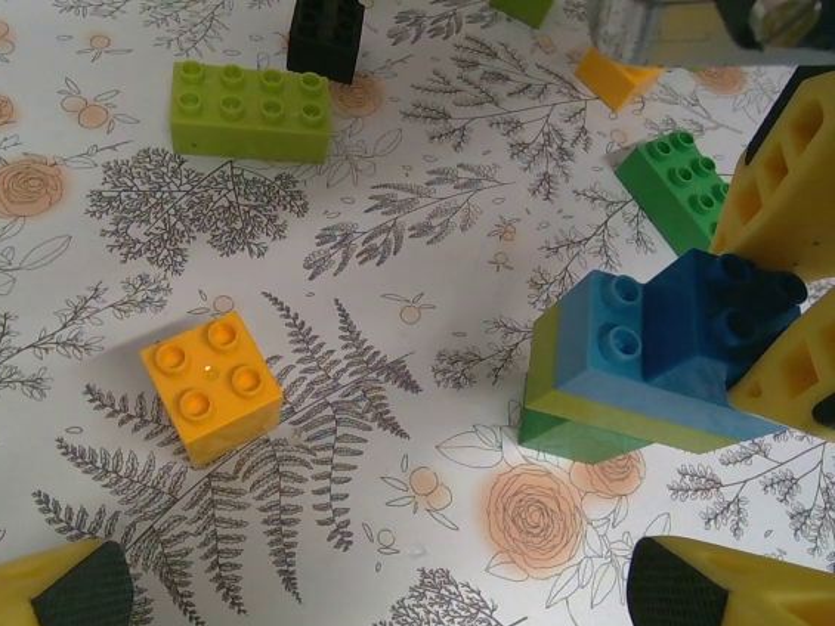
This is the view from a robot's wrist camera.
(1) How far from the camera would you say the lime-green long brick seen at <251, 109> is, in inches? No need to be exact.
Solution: 9in.
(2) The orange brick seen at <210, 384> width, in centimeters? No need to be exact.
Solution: 3cm.
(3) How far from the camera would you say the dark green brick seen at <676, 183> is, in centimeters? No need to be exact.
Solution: 26cm.
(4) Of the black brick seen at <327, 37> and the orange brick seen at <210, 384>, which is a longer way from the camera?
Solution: The black brick.
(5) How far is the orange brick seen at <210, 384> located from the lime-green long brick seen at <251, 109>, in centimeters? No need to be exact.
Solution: 13cm.
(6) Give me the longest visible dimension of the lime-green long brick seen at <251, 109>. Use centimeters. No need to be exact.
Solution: 6cm.
